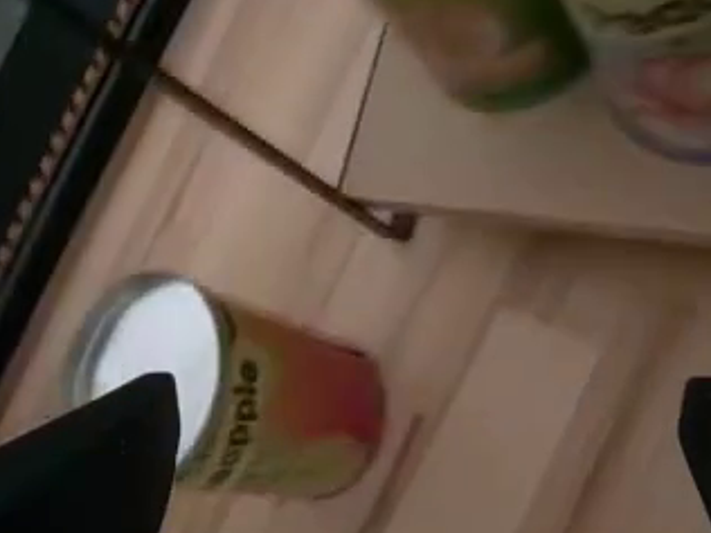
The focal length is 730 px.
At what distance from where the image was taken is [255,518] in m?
0.304

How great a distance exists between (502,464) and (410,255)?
92 millimetres

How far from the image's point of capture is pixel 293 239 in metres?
0.335

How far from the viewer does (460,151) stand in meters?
0.255

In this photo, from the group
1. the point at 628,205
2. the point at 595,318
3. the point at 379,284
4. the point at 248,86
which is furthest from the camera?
the point at 248,86

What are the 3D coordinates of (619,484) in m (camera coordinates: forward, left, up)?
(0.236, -0.088, -0.073)

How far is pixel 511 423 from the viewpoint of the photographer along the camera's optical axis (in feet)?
0.854

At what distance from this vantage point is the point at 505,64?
0.219 metres

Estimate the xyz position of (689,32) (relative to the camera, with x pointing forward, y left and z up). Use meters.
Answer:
(0.152, -0.070, 0.049)

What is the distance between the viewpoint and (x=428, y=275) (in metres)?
0.294

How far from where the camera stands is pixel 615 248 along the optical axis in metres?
0.259

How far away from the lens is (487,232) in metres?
0.286

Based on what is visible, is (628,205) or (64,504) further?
(628,205)

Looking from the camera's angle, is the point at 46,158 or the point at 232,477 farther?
the point at 46,158

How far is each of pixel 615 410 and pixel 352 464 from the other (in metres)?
0.096

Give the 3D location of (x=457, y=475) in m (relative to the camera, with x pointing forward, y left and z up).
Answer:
(0.265, -0.038, -0.077)

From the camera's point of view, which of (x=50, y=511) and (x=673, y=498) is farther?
(x=673, y=498)

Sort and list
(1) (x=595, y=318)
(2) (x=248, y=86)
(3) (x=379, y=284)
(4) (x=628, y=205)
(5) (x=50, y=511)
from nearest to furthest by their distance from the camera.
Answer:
(5) (x=50, y=511)
(4) (x=628, y=205)
(1) (x=595, y=318)
(3) (x=379, y=284)
(2) (x=248, y=86)

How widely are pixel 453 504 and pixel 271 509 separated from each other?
0.082 meters

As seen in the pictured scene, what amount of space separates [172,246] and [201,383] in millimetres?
169

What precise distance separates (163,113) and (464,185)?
8.52 inches

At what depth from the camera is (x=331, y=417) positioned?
0.254 meters

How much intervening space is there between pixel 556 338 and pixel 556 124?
0.076 m
